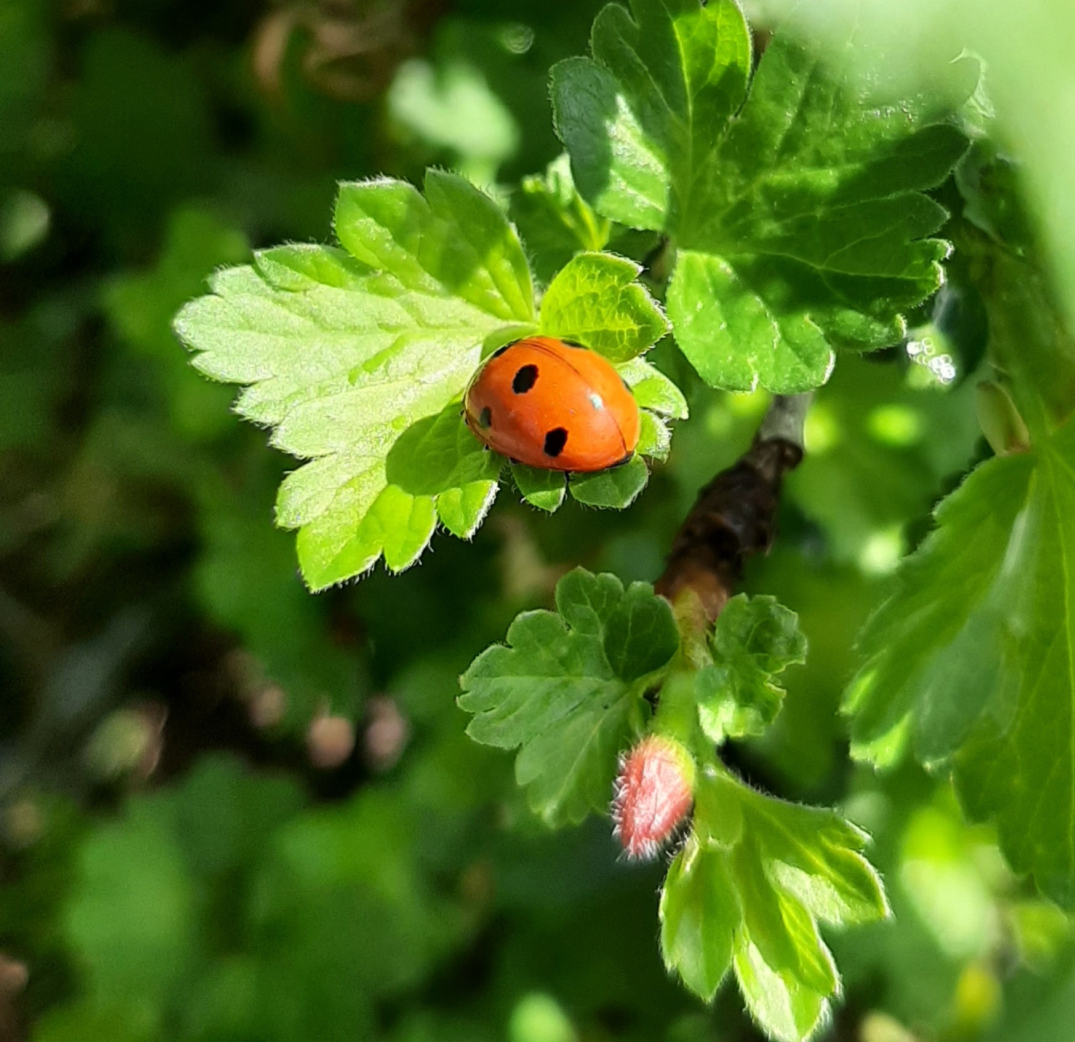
sensor-to-red ladybug shell distance	6.8 cm.
the small leaf cluster seen at [411, 364] width	1.9 cm.
the plant branch distance to camera	7.1 cm.
